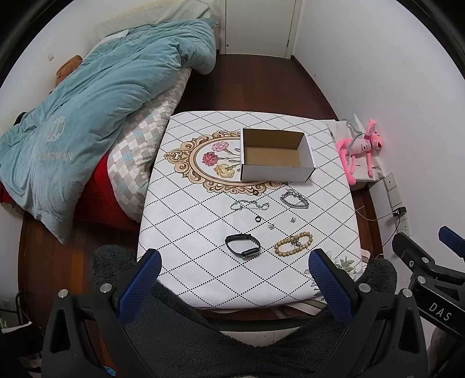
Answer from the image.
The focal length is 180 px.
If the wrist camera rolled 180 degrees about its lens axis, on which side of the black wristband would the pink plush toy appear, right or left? left
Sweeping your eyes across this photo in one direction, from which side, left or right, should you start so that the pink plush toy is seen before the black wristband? right
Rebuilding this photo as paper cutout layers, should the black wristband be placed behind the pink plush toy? no
